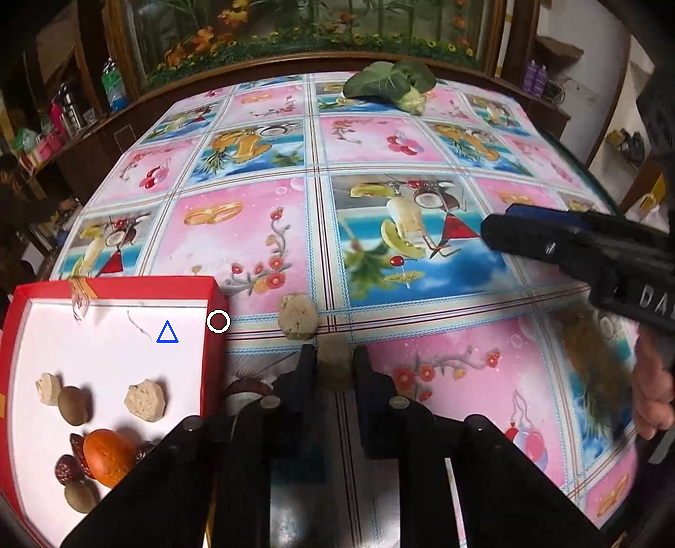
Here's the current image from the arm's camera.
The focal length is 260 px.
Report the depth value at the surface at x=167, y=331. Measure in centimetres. 13.2
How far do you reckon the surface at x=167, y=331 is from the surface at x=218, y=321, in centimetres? 4.2
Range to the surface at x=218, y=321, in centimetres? 12.5
